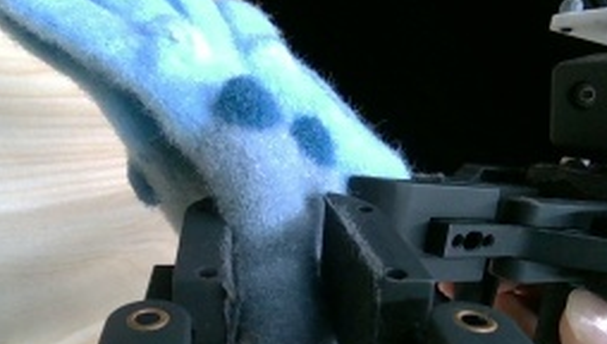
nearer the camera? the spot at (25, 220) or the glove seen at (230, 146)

The glove seen at (230, 146).

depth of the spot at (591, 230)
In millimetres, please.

136 mm.

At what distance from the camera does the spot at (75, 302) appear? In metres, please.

0.221 m.

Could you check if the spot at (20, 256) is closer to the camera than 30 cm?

Yes.

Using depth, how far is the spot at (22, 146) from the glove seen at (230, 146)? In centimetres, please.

19.1 cm.

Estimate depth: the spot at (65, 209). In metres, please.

0.243 m.

